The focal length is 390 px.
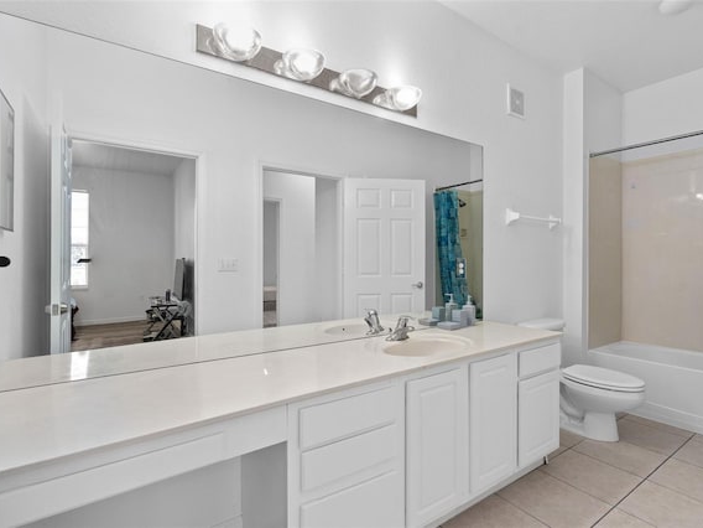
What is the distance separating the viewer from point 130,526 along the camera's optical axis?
4.44 ft

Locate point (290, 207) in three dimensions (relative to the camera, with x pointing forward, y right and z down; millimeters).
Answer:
(1732, -271, -251)

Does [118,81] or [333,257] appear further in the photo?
[333,257]

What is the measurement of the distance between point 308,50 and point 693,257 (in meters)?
3.20

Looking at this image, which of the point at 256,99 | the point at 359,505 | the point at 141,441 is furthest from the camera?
the point at 256,99

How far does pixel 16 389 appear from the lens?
1191 mm

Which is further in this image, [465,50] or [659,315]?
[659,315]

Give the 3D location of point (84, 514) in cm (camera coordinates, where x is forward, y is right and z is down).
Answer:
(127, -86, 81)

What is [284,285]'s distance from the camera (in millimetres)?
1731

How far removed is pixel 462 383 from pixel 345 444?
0.62 meters

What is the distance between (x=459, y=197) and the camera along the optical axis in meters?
2.39

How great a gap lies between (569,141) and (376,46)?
1.96 meters

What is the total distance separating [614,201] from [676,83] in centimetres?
103

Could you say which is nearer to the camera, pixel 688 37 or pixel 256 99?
pixel 256 99

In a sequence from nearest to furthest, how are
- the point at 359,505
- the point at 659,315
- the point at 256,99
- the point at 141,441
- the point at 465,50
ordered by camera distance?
1. the point at 141,441
2. the point at 359,505
3. the point at 256,99
4. the point at 465,50
5. the point at 659,315

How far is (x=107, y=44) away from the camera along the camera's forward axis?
53.3 inches

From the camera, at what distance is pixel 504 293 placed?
8.79ft

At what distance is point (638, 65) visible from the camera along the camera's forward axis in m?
2.92

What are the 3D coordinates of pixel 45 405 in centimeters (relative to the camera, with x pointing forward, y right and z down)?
(108, -84, 39)

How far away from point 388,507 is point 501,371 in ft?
2.66

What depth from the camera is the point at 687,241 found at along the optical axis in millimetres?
2935

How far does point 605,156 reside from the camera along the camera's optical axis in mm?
3169

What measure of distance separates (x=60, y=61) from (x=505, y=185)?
8.11ft
